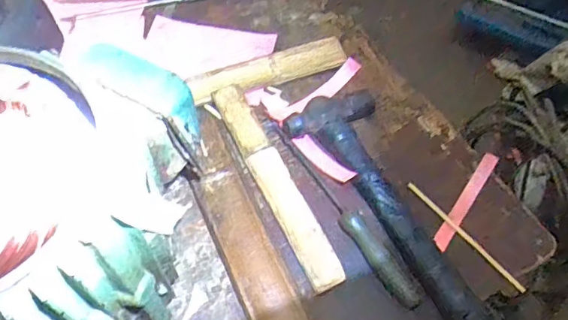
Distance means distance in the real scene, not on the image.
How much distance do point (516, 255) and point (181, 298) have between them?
334 millimetres

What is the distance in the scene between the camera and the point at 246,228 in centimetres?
47.8

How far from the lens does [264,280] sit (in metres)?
0.451

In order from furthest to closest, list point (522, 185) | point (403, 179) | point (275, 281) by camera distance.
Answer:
point (522, 185) > point (403, 179) > point (275, 281)

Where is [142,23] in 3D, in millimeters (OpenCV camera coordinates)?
(-183, -176, 639)

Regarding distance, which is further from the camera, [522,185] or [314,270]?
[522,185]

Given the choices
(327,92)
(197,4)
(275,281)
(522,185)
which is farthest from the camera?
(522,185)

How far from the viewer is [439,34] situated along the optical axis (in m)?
1.607

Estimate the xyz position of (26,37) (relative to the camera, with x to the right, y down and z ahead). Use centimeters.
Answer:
(-28.4, -13.5, 54.7)

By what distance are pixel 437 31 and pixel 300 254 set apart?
134.4cm

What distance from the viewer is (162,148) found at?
373 mm

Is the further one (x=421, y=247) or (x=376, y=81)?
(x=376, y=81)

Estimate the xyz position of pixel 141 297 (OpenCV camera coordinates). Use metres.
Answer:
(-0.092, 0.089, 0.321)

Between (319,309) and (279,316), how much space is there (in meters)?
0.038

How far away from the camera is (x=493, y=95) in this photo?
1.489 metres

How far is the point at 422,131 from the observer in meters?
0.550

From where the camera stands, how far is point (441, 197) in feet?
1.670

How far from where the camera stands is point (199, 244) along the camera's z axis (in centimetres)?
48.4

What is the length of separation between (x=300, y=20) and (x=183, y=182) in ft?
0.913

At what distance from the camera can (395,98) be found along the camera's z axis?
0.582 meters

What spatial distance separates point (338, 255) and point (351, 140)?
0.122m

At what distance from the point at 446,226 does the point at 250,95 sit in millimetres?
258

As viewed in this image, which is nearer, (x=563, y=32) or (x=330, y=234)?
(x=330, y=234)
